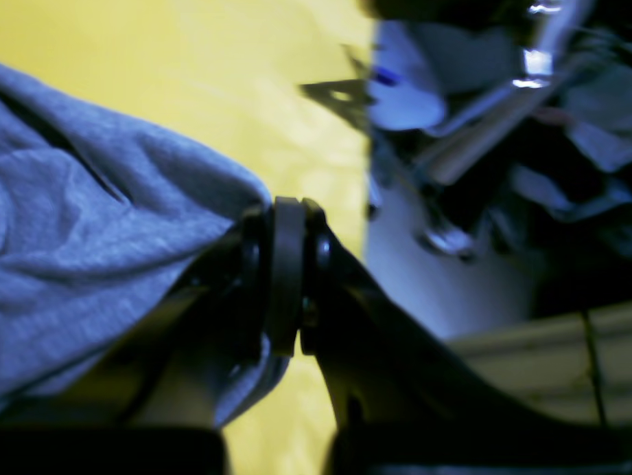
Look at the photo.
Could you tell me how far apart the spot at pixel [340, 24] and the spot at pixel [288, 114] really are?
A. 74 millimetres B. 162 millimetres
B
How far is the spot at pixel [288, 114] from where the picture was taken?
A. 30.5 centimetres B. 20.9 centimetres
A
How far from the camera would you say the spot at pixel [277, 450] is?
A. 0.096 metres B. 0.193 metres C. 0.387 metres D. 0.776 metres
B
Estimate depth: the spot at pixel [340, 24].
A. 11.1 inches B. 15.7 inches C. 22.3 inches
B
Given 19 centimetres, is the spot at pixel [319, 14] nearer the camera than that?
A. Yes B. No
B
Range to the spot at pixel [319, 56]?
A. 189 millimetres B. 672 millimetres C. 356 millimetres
C
